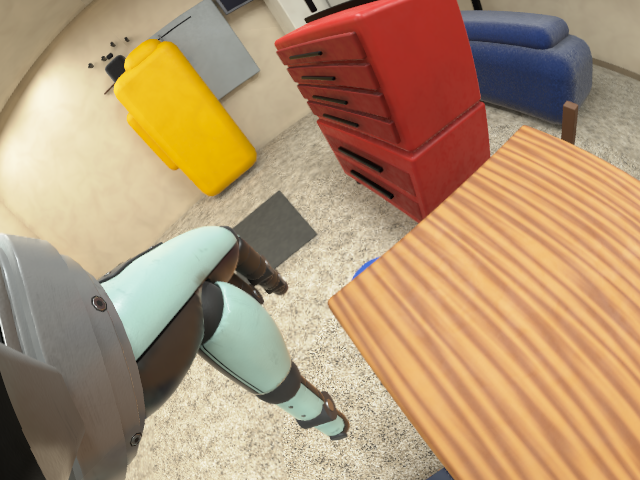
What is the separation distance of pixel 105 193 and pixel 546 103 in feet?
15.506

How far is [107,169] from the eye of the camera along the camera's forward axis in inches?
104.97

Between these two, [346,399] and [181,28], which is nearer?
[346,399]

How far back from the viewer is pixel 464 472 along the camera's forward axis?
9.58 inches

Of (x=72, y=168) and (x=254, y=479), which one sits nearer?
(x=254, y=479)

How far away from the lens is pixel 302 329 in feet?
5.026

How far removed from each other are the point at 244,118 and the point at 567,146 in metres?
3.466

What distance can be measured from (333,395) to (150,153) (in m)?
3.333

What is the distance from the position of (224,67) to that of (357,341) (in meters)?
3.336

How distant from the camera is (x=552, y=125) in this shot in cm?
147.3

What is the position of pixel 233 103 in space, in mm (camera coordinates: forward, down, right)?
(3045, -1728, -1095)

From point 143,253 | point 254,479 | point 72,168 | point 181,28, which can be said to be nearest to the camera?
point 143,253

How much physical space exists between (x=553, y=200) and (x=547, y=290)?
20.6cm

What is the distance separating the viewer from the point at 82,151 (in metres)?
2.371

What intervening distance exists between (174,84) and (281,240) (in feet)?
6.539

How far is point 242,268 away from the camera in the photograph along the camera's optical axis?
0.152 m

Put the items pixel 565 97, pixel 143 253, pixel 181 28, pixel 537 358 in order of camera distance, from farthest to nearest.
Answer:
pixel 181 28 > pixel 565 97 > pixel 537 358 > pixel 143 253

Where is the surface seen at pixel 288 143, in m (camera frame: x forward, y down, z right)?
(3.196, -1.184, -0.386)

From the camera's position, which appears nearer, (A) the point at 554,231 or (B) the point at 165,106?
(A) the point at 554,231

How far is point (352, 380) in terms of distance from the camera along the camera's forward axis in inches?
47.75

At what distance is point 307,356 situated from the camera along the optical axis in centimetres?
140.7

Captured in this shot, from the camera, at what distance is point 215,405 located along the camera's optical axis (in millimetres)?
1443

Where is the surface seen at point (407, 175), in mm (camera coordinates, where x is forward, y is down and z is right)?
(1184, -295, 400)
